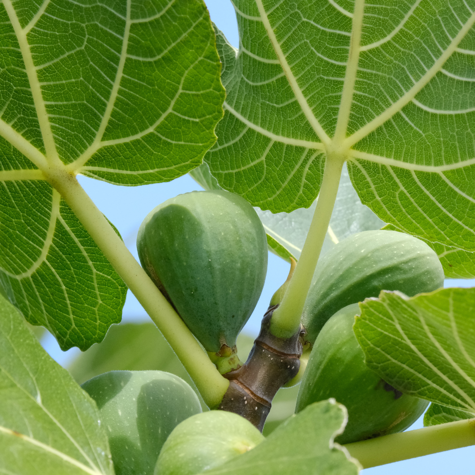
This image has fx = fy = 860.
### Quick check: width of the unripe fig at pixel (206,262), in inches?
roughly 1.4 in

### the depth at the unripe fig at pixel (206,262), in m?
roughly 0.249 m

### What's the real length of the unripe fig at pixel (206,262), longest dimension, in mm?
roughly 53 mm

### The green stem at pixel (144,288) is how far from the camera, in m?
roughly 0.249 m

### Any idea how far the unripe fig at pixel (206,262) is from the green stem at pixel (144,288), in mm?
roughly 20 mm

